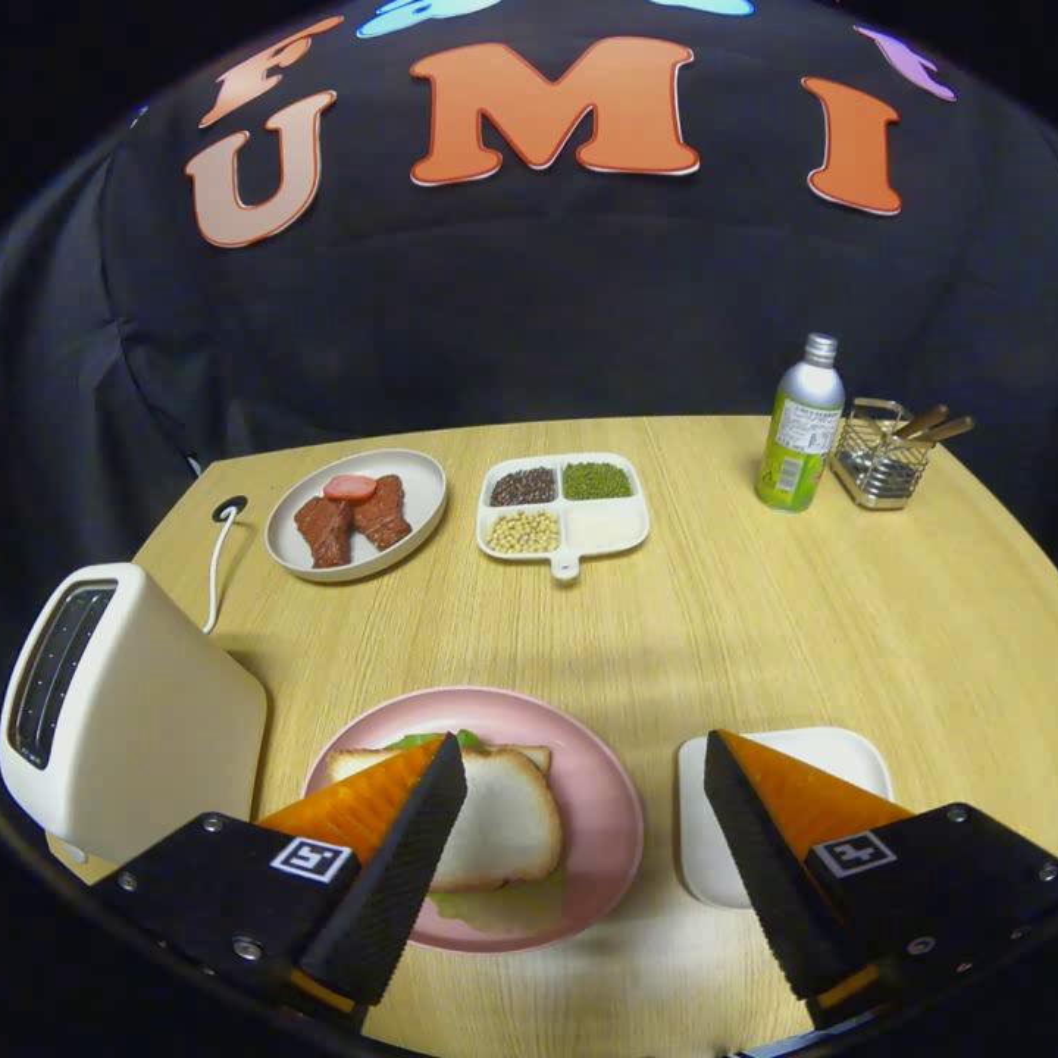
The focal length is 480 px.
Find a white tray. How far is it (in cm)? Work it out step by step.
Location: (603, 523)
Endpoints: (478, 516), (648, 516)
Span in pixels = 648 - 478 = 170 px
True span ≈ 16.6 cm
Depth = focal length · true span / span in pixels = 480 · 16.6 / 170 = 46.9 cm
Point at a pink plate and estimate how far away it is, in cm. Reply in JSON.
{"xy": [517, 722], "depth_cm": 28.5}
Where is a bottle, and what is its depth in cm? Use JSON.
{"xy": [811, 398], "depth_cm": 38.0}
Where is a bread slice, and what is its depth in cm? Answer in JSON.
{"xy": [504, 842], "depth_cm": 18.5}
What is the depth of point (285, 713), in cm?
29.5
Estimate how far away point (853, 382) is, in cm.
65.7
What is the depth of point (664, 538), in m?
0.45
